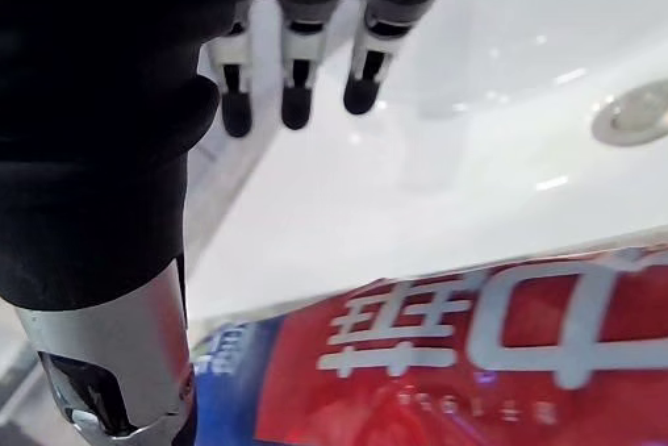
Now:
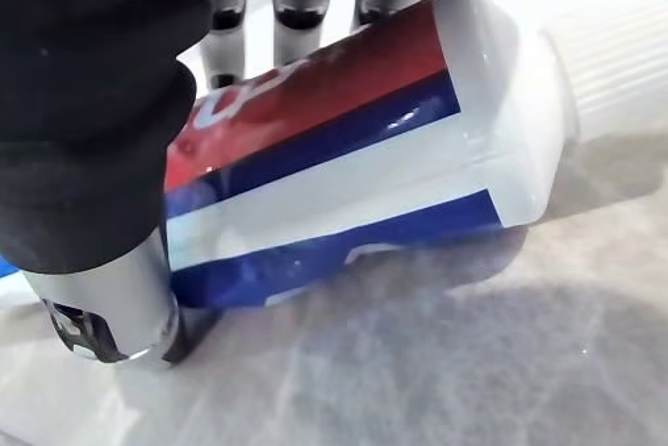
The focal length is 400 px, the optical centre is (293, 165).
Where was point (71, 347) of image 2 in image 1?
on the gripper
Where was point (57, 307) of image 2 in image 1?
on the gripper
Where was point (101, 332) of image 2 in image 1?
on the gripper
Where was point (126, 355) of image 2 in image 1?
on the gripper
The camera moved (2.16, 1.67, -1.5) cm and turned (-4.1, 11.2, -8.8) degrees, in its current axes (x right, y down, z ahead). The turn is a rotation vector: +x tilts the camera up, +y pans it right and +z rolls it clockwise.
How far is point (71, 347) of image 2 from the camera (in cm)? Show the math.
In image 1: it moves with the camera, so can't triangulate
Depth ≈ 9.5 cm
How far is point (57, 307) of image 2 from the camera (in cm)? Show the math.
In image 1: it moves with the camera, so can't triangulate
Depth ≈ 8.5 cm
